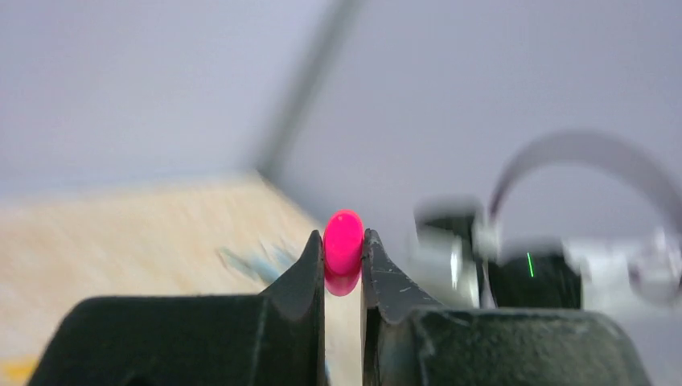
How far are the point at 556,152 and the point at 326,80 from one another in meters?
0.520

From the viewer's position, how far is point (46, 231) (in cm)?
44.9

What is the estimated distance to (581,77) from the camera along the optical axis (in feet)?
2.017

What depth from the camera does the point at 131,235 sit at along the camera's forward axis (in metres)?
0.514

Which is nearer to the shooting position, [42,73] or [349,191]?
[42,73]

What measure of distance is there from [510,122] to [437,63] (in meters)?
0.191

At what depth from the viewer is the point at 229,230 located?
644 mm

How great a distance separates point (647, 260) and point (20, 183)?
2.478ft

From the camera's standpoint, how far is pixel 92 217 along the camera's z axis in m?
0.507

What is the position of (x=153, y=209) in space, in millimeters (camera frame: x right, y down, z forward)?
(-329, 28, 587)

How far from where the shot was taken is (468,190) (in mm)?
728

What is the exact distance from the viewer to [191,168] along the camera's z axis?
731 millimetres

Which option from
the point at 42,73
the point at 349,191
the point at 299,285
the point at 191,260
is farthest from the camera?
the point at 349,191

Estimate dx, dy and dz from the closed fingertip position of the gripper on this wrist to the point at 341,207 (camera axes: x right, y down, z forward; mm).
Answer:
(-13, 18, 717)

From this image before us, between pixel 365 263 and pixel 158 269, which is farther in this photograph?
pixel 158 269

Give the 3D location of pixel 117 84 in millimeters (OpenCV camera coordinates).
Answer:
(-337, -160, 505)

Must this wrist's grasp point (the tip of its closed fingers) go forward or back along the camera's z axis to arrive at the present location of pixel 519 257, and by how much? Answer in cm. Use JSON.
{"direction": "forward", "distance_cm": 20.6}

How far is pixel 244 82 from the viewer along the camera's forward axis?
27.96 inches

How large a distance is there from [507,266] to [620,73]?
480mm

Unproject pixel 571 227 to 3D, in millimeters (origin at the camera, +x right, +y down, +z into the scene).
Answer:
(427, 66, 654)

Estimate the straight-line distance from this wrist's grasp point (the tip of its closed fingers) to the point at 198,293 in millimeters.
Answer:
412

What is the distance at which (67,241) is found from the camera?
0.451 meters

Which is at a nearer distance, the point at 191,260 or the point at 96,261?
the point at 96,261

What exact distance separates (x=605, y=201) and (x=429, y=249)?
0.540 m

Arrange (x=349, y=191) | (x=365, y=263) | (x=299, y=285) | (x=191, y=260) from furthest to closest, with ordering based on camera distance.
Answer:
(x=349, y=191) > (x=191, y=260) > (x=365, y=263) > (x=299, y=285)

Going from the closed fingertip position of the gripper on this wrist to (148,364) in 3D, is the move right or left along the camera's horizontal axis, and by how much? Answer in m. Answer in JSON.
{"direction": "left", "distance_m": 0.018}

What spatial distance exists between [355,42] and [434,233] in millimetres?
605
